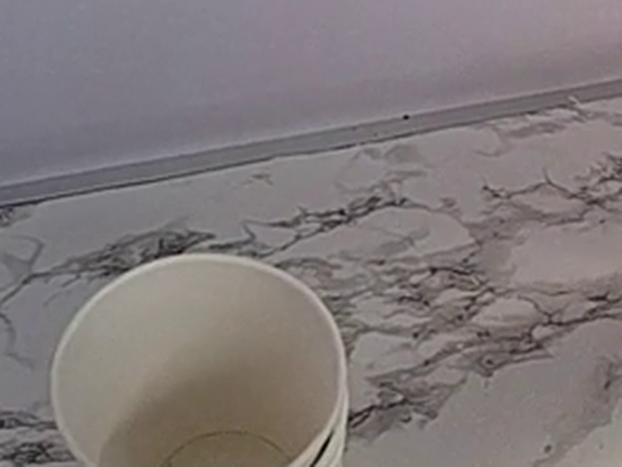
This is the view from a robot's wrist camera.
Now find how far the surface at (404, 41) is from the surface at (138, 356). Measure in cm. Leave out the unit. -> 41.0
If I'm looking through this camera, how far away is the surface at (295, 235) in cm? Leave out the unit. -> 55.8
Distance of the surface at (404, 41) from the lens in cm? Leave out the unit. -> 60.9
